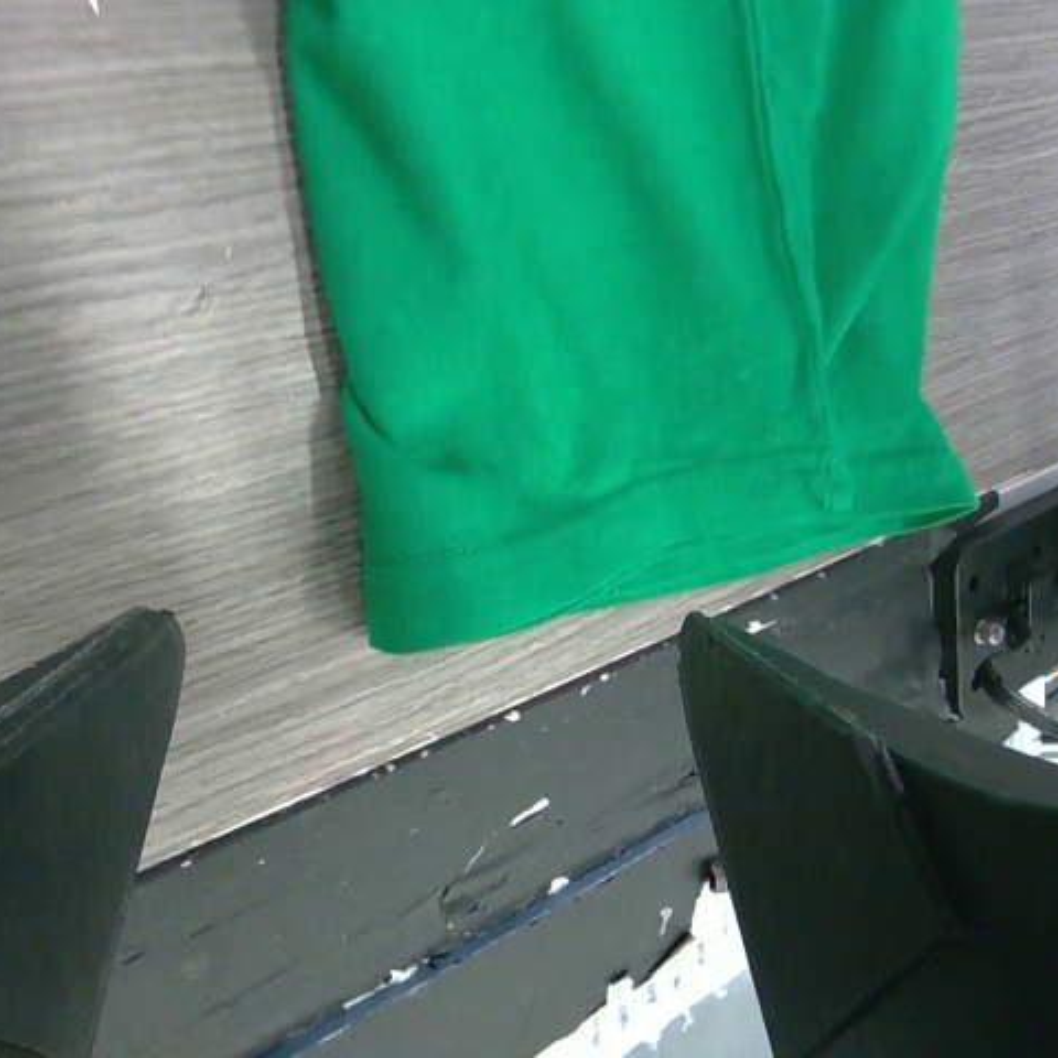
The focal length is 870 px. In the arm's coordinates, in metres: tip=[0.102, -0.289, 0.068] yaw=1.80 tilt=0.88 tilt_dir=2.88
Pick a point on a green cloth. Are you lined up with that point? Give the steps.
Green cloth: pixel (624, 232)
Spot straight below the gripper: (308, 585)
Offset right in the picture ≈ 0.077 m
Offset up in the picture ≈ 0.083 m
Picture right, in the arm's axes = (cos(yaw), sin(yaw)) = (cos(1.80), sin(1.80)) = (-0.227, 0.974)
Picture up, in the arm's axes = (-sin(yaw), cos(yaw)) = (-0.974, -0.227)
Move = offset right × picture right + offset up × picture up = 0.077 × (-0.227, 0.974) + 0.083 × (-0.974, -0.227) = (-0.098, 0.056) m
New position = tip + move = (0.102, -0.289) + (-0.098, 0.056) = (0.004, -0.233) m
Distance to move = √((-0.098)² + 0.056²) = 0.113 m
Lined up (within 0.02 m)? 0.113 ≥ 0.02, so no
